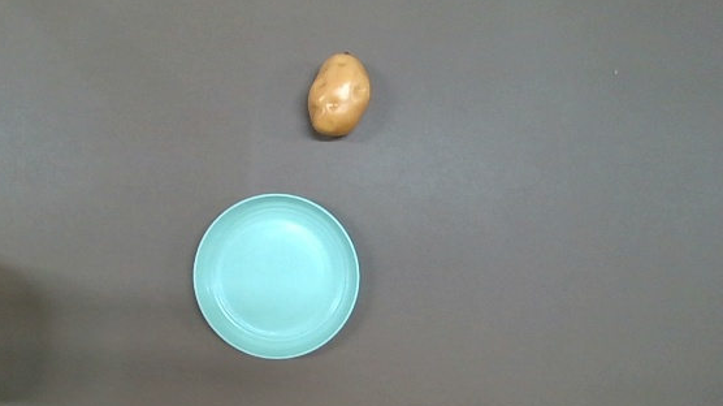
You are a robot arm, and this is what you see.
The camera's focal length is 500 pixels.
Suppose the length of the mint-green plate located at (276, 277) minus the length of the potato came out below zero. Must something have gone wrong?
=> Yes.
Claim one: the mint-green plate located at (276, 277) is longer than the potato. Claim two: the mint-green plate located at (276, 277) is shorter than the potato. Which one can be accepted, claim two or claim one?
=> Claim one.
